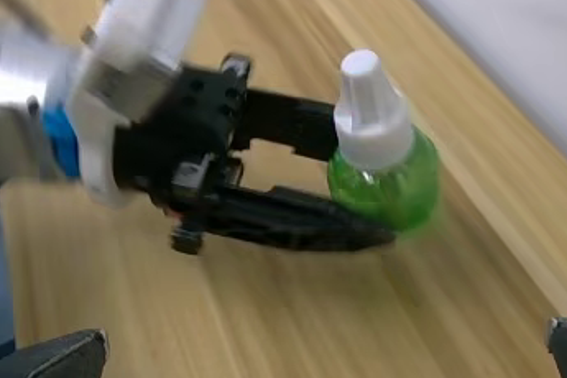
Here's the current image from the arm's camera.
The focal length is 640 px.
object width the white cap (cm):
3.0
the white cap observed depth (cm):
25.1
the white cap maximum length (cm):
4.8
